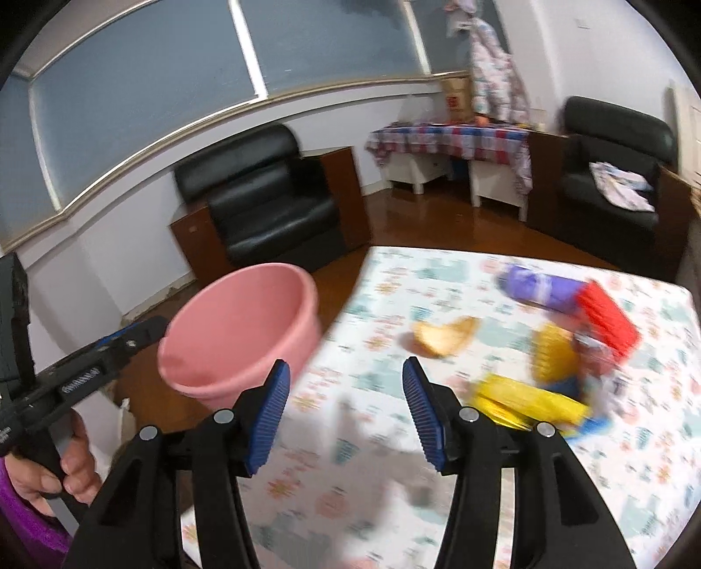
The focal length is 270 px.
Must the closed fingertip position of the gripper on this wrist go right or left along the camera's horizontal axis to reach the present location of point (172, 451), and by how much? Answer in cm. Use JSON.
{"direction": "left", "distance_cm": 5.5}

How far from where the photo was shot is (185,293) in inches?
62.04

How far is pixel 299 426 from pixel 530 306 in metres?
0.264

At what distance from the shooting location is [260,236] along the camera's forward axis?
3.574 feet

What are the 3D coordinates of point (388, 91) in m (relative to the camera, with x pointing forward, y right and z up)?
(1.721, 0.332, 1.687)

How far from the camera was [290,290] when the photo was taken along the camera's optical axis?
1.225 ft

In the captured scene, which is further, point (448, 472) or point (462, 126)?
point (462, 126)

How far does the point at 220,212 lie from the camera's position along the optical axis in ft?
4.321

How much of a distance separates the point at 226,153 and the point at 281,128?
388 millimetres

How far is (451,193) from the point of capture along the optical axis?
1790 millimetres

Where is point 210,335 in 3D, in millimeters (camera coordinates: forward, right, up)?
(378, -214, -59)

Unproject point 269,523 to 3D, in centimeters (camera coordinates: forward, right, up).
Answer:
(14.5, -6.0, -17.3)

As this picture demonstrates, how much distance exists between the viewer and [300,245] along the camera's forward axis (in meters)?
1.217

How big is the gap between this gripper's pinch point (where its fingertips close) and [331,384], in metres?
0.123

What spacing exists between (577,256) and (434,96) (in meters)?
2.010

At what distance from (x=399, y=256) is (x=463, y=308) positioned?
0.409 feet

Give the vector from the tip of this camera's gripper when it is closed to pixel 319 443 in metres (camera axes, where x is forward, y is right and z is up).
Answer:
(0.068, -0.025, -0.084)

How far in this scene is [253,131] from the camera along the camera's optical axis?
137.7cm

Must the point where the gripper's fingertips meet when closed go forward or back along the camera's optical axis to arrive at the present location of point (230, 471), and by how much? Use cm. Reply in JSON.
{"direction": "back", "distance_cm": 7.5}

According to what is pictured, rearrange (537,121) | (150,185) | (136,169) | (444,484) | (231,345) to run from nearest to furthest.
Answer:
(444,484) → (231,345) → (537,121) → (136,169) → (150,185)

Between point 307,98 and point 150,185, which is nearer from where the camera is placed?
point 150,185

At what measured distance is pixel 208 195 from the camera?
1.295 meters

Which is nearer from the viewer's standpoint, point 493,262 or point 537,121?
point 493,262

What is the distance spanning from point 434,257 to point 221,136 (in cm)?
163.7

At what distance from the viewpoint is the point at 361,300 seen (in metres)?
0.315

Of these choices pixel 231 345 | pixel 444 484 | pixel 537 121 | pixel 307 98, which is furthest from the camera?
pixel 307 98

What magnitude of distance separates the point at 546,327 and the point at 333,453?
22.4cm
